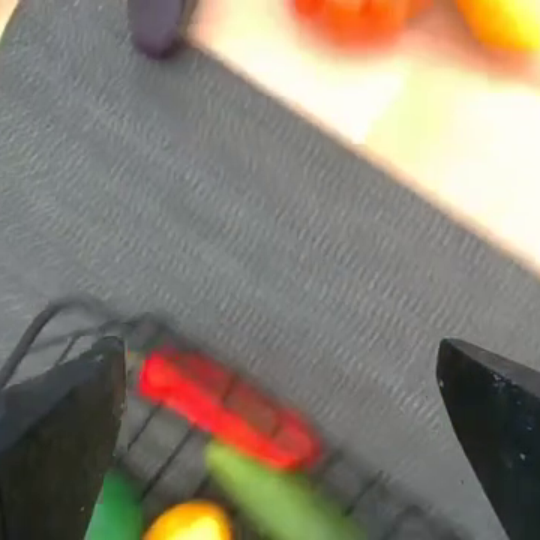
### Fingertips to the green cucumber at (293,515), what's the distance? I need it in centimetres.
Approximately 22.2cm.

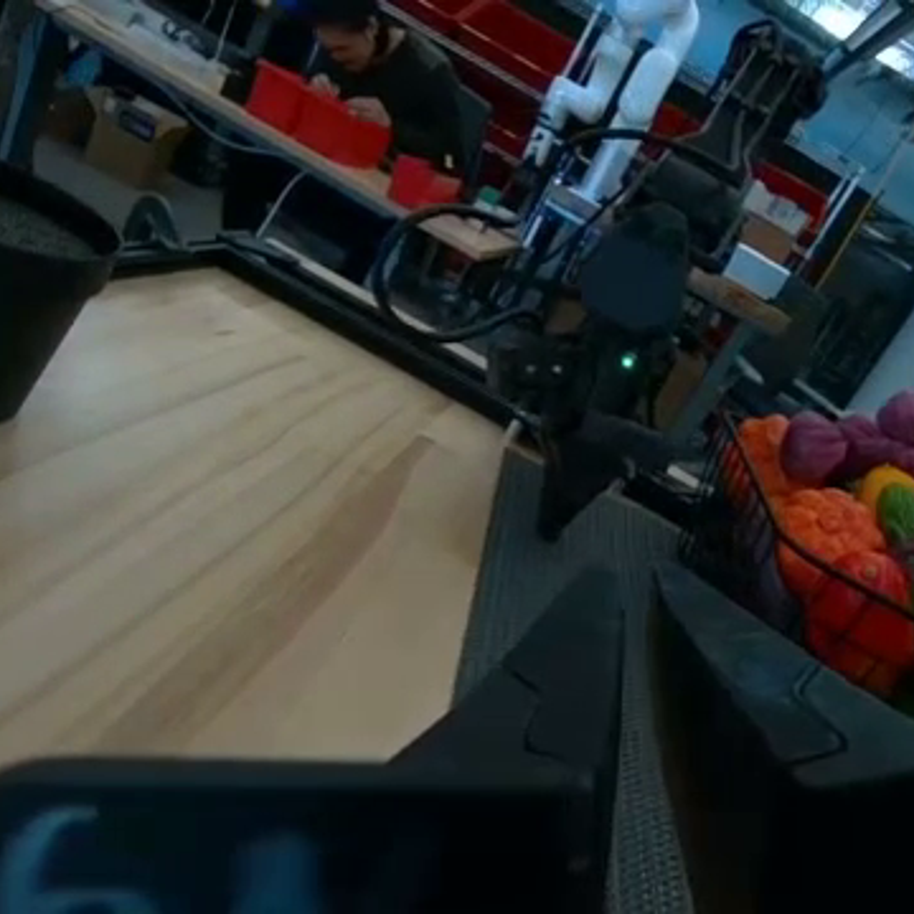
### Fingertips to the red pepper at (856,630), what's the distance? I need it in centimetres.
Approximately 41.3cm.

